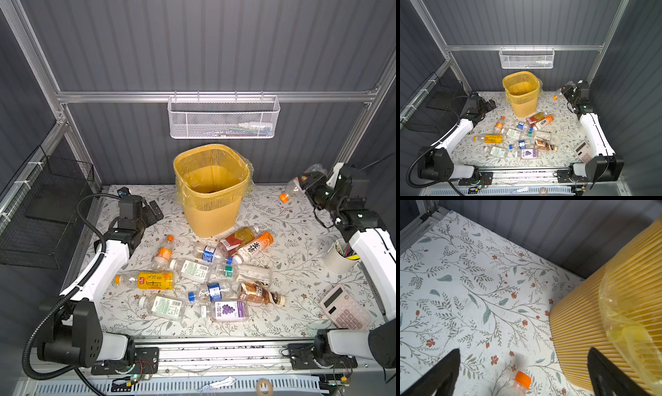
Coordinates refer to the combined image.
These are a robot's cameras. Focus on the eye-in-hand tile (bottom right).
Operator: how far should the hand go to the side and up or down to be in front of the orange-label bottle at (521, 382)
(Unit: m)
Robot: I'd say 0.001 m to the left and 0.171 m down.
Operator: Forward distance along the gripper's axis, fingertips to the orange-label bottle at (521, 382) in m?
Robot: Close to 0.073 m.
